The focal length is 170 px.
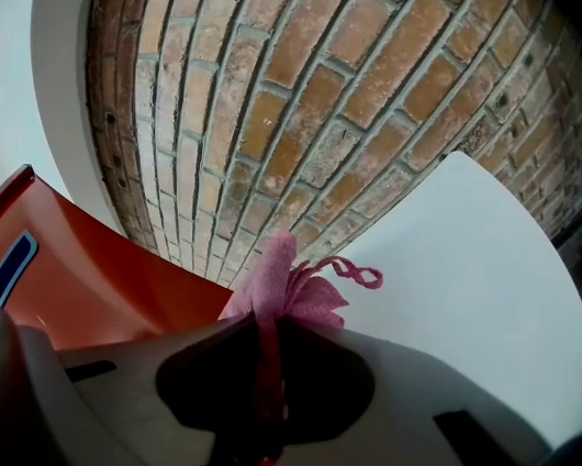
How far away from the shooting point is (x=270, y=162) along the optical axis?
27.1 cm

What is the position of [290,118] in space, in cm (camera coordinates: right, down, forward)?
(0.3, -16.9, 21.7)

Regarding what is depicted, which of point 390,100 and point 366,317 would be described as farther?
point 366,317

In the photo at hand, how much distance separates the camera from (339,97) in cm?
18.8

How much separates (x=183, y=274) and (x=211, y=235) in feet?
1.187

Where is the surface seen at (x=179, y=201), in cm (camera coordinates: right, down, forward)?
(-28.4, -8.3, 36.4)

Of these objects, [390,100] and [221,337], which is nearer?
[221,337]

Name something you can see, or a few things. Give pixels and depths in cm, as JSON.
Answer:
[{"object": "cloth", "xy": [291, 286], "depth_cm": 10.8}]

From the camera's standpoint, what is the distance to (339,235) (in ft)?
1.221

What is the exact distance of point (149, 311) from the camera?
0.089m

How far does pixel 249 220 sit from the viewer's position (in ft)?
1.242

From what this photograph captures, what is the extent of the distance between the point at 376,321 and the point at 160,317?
1.052ft

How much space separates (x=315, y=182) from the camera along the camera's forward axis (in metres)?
0.290

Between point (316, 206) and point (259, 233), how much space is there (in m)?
0.162

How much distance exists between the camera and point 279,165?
0.899ft

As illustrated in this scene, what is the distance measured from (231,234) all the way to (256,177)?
0.198 metres

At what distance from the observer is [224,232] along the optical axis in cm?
42.4

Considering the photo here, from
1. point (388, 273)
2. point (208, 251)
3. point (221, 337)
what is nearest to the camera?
point (221, 337)
